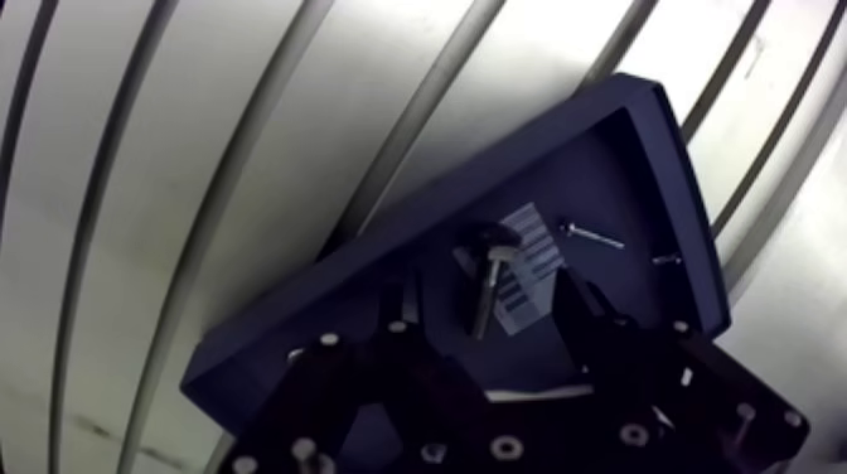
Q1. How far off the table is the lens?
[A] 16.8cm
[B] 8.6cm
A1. [A]

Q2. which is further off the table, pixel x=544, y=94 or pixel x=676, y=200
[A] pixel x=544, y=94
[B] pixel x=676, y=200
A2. [B]

